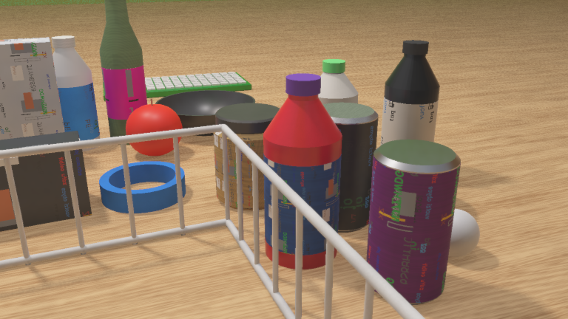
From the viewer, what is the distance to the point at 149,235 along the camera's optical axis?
506mm

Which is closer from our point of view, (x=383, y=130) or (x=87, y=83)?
(x=383, y=130)

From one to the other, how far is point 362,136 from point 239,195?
12.8 cm

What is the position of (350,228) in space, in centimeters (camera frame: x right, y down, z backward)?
(6.7, 7.0, -52.1)

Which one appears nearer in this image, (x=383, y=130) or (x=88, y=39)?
(x=383, y=130)

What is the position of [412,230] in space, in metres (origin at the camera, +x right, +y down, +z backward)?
(0.097, 0.053, -0.387)

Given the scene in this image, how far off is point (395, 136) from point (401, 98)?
4.8 cm

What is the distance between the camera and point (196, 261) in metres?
0.476

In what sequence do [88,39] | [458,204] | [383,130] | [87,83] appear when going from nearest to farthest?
1. [458,204]
2. [383,130]
3. [87,83]
4. [88,39]

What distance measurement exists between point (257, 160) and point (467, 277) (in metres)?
0.214

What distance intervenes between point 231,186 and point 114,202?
13.2 centimetres

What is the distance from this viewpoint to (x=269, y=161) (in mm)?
442

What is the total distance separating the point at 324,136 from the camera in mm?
428

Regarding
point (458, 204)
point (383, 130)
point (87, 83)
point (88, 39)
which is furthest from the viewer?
point (88, 39)

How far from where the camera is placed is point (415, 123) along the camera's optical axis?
24.25 inches

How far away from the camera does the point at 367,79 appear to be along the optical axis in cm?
119.9

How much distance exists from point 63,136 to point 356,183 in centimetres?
32.5

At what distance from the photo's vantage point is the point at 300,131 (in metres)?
0.424

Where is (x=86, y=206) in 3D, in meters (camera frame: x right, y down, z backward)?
(-0.213, 0.051, -0.556)

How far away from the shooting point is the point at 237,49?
1606 millimetres

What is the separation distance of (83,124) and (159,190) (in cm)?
24.2

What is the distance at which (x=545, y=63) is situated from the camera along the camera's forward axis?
4.519 feet
